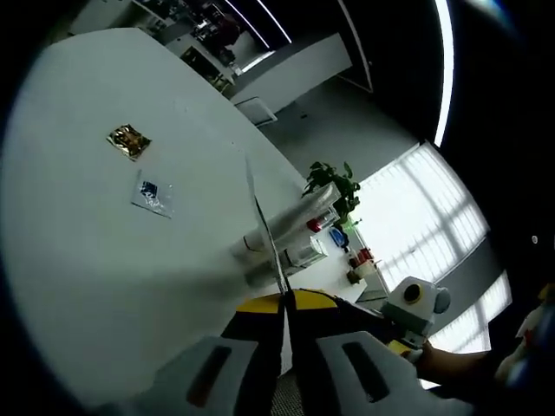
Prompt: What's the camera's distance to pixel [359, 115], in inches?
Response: The camera is 108.6 inches from pixel [359, 115].

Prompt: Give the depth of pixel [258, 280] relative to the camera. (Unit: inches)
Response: About 10.5 inches.

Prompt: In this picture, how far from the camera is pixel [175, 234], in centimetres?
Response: The depth is 20.4 centimetres.

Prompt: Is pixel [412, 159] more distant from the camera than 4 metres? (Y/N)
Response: N

